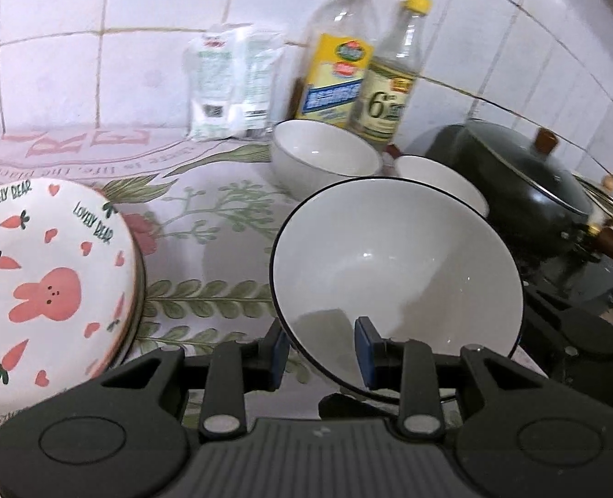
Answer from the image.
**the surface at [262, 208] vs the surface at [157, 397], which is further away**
the surface at [262, 208]

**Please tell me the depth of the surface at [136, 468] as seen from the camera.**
roughly 43 mm

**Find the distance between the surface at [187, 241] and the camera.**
roughly 273 mm

